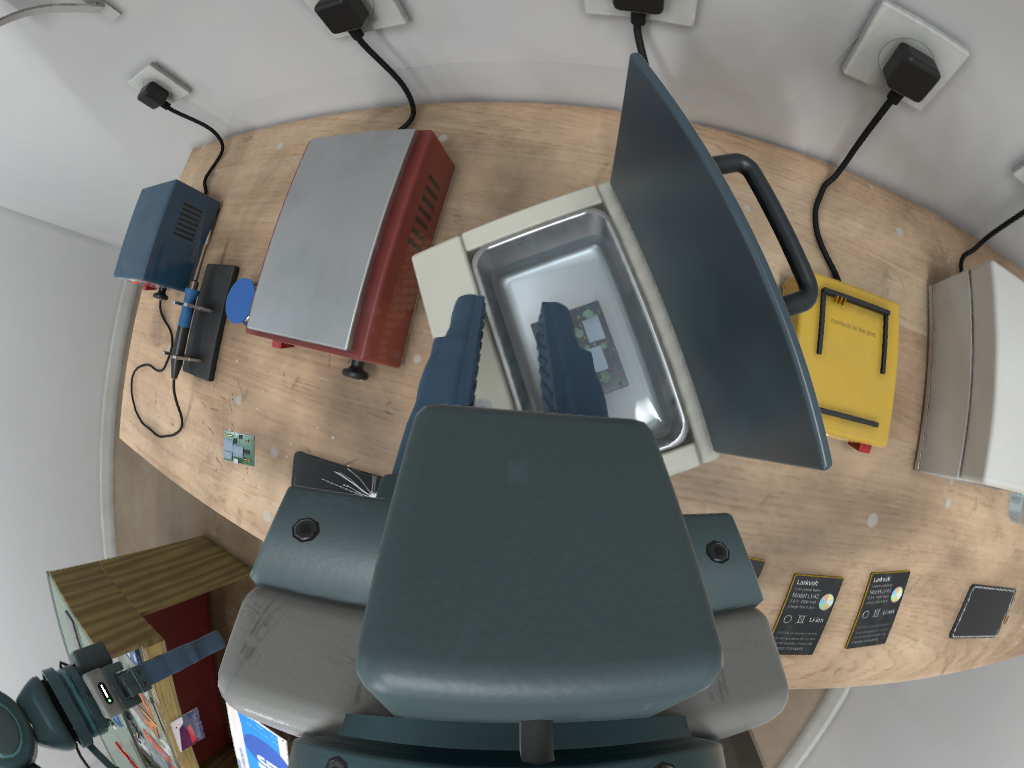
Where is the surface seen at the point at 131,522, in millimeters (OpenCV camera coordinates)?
(-2244, 817, 1584)

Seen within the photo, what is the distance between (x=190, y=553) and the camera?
4.022ft

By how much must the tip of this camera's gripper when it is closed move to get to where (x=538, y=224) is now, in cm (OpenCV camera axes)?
(1.6, -7.0, 7.2)

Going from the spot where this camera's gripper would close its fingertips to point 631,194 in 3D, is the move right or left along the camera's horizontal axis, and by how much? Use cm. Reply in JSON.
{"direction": "right", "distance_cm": 6.4}

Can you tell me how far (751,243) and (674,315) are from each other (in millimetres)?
94

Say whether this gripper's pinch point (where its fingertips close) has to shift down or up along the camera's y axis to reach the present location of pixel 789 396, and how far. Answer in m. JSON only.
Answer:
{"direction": "down", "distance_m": 0.032}

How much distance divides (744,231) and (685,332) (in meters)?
0.088

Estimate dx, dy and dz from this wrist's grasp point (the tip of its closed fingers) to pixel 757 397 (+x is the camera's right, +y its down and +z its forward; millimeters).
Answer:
(93, 33, -29)

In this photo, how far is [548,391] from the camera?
0.391 ft

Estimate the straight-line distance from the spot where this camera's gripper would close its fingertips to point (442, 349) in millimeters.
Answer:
51

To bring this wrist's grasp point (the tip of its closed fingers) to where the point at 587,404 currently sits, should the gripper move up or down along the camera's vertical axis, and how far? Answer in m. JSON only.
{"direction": "down", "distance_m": 0.033}

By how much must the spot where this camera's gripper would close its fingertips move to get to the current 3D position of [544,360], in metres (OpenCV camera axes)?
(0.011, 0.020, -0.032)

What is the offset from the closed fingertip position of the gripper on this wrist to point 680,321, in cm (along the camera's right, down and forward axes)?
(8.7, -0.4, 3.1)

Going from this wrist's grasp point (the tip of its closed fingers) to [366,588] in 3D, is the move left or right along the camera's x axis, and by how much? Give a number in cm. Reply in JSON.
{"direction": "left", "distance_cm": 2.0}

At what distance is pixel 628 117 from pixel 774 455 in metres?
0.158

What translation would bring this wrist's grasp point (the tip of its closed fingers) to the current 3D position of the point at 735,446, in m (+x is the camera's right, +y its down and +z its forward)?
(0.104, 0.057, 0.004)

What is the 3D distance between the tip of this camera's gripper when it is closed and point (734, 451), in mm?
121

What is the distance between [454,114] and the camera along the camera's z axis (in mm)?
380

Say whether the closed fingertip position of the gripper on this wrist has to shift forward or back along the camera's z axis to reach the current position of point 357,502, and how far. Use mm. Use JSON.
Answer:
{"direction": "back", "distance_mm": 104}

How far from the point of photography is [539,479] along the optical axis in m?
0.042
